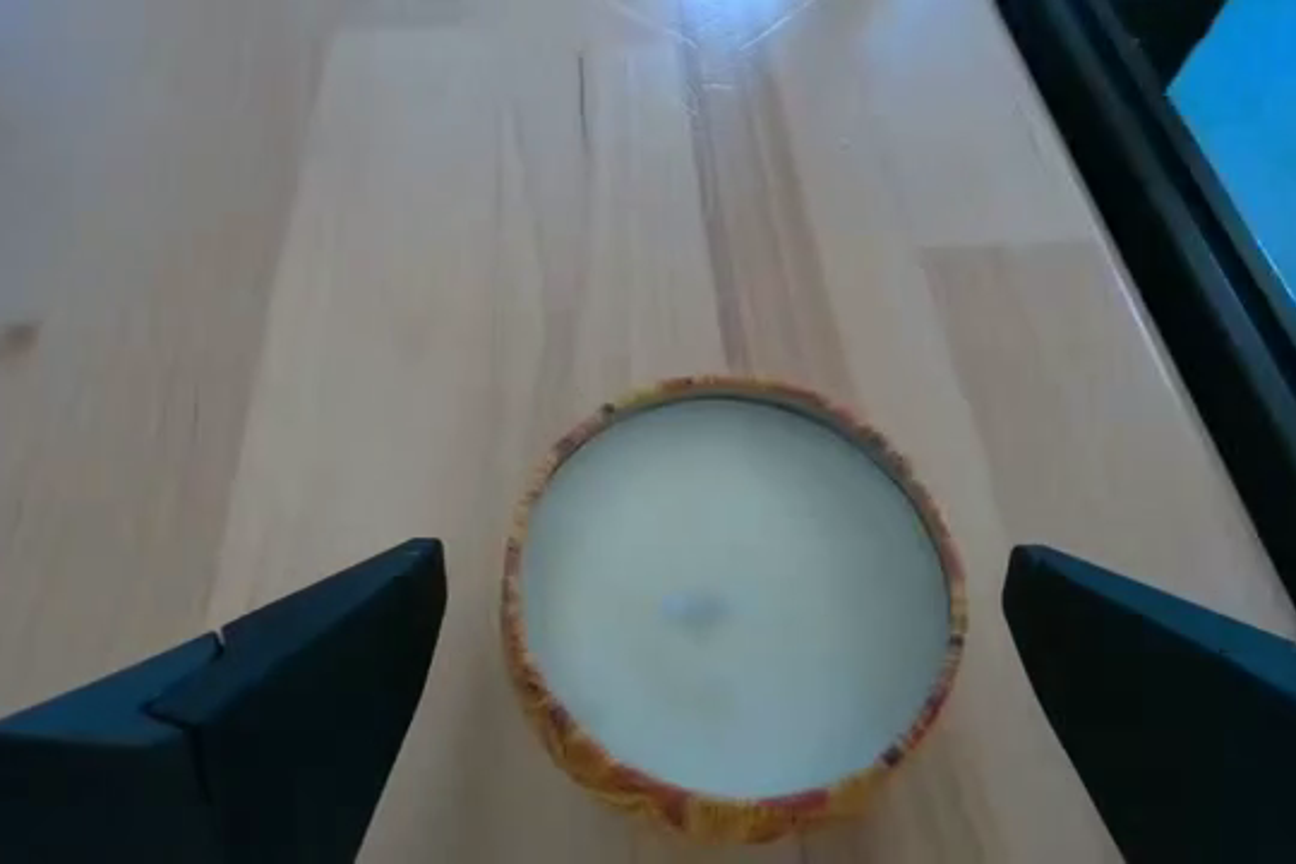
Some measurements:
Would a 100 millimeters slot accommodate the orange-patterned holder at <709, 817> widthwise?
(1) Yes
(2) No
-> 1
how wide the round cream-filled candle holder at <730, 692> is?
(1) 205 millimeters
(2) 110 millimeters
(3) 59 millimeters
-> 3
